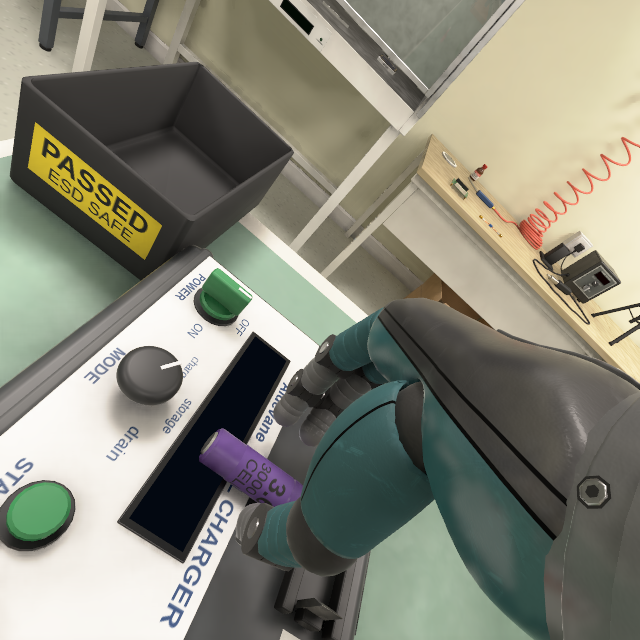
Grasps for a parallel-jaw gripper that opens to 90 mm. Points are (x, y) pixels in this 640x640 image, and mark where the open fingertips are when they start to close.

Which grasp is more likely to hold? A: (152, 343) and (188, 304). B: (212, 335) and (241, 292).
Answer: B

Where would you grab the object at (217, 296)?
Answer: [[194, 340], [233, 273]]

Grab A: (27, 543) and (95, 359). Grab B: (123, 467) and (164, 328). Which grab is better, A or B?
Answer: B

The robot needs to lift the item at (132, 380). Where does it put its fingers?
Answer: [[90, 360], [190, 412]]

